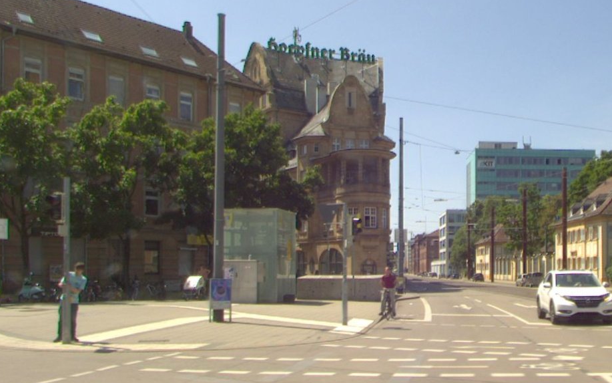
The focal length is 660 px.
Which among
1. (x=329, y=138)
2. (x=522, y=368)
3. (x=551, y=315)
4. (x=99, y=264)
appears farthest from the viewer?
(x=329, y=138)

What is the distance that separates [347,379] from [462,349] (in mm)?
4411

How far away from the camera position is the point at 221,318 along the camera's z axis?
20235 millimetres

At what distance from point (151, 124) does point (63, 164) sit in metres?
5.92

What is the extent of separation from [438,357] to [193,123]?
4186 centimetres

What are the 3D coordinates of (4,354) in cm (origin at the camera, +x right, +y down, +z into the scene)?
(-582, 311, 1370)

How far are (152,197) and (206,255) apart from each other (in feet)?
19.3

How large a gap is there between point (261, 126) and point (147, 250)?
13.1 metres

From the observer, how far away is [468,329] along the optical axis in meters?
18.0

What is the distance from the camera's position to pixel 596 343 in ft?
43.7

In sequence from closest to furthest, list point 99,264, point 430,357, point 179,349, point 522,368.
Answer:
1. point 522,368
2. point 430,357
3. point 179,349
4. point 99,264

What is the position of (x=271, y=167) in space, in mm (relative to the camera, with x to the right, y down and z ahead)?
(-2017, -1371, 41830)

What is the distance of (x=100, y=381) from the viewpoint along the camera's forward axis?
32.2ft

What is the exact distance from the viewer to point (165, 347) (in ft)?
47.3

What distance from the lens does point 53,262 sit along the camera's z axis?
4411 centimetres

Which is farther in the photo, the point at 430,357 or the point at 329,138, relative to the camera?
the point at 329,138

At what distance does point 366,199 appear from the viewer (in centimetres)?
5993

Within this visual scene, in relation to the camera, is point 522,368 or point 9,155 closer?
point 522,368

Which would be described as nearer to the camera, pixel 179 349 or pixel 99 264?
pixel 179 349

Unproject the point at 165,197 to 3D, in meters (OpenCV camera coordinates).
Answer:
(-9.80, 0.54, 49.45)

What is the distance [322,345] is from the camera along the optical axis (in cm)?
1503

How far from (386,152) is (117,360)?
2257 inches

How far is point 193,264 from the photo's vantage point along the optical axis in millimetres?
50611
